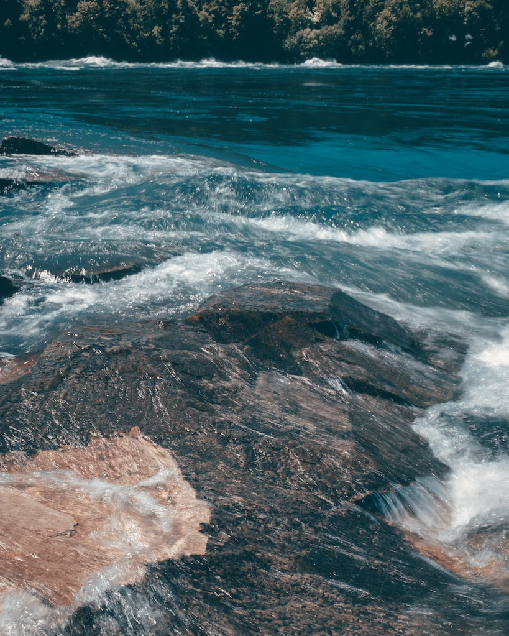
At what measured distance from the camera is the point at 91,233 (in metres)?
13.1

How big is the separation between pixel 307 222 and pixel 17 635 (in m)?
12.0

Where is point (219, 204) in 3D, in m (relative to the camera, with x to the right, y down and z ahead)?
(-0.82, -2.62, 15.18)

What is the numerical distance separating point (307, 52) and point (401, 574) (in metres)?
81.7

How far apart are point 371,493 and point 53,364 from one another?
3.02 m

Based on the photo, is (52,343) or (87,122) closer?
(52,343)

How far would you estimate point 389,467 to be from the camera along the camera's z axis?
544 centimetres

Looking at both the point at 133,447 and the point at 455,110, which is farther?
the point at 455,110

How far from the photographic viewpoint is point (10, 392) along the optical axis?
544 centimetres

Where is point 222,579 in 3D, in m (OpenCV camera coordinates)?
(-0.19, 1.60, 3.88)

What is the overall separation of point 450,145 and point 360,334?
61.3 ft

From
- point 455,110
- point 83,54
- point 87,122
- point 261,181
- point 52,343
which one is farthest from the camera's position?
point 83,54

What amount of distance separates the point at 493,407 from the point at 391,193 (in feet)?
34.6

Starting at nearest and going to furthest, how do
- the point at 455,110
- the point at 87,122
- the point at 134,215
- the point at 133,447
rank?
the point at 133,447, the point at 134,215, the point at 87,122, the point at 455,110

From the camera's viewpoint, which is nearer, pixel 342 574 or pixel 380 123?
pixel 342 574

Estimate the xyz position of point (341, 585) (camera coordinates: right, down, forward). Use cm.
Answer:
(55, 170, 406)

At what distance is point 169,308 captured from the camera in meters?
8.98

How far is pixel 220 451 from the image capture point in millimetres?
4988

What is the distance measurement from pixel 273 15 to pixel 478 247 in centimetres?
7563

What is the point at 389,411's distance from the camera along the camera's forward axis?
21.8ft

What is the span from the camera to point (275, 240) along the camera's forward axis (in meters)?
13.2

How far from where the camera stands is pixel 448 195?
1701 cm

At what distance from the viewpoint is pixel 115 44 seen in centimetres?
7702
